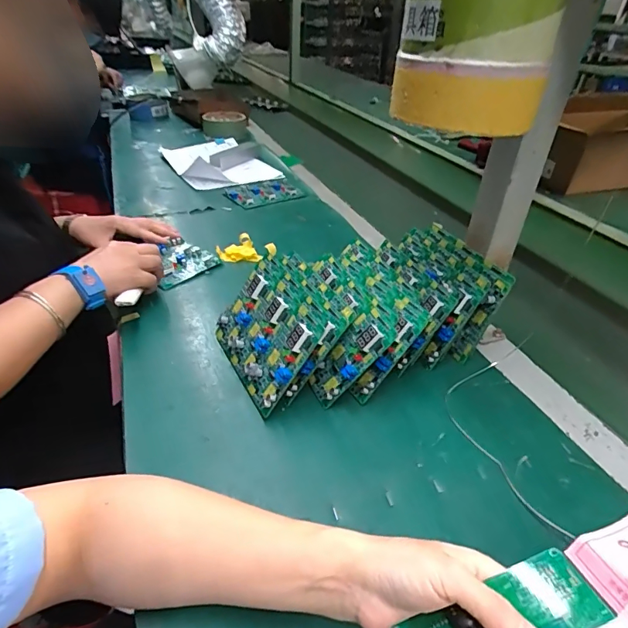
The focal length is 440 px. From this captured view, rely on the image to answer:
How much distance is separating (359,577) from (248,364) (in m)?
0.241

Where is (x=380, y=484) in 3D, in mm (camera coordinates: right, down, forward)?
(57, 145, 372)

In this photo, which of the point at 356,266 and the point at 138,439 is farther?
the point at 356,266

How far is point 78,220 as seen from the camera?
2.103 ft

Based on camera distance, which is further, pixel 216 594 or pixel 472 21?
pixel 472 21

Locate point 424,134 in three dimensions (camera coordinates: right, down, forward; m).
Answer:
(0.335, -0.540, 1.325)

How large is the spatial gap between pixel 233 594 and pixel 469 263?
1.300 feet

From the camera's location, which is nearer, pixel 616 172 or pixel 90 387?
pixel 90 387

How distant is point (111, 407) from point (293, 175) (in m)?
0.664

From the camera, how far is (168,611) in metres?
0.280

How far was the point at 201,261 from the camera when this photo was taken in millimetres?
638

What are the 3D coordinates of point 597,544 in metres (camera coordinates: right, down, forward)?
(0.153, 0.124, 0.237)

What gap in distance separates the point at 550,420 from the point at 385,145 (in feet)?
4.142

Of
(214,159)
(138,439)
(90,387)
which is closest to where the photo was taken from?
(138,439)

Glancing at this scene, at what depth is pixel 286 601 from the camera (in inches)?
10.45

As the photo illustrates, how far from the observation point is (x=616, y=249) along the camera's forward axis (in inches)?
31.69

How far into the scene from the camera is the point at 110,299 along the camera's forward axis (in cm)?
50.7

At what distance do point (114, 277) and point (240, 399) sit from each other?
0.683 feet

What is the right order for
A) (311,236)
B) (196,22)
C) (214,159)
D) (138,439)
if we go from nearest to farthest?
(138,439) → (311,236) → (214,159) → (196,22)

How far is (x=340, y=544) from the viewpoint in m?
0.263

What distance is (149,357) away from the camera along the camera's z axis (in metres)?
0.493

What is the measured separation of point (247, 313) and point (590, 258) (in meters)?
0.696

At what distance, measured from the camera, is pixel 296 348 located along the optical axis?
1.329 ft
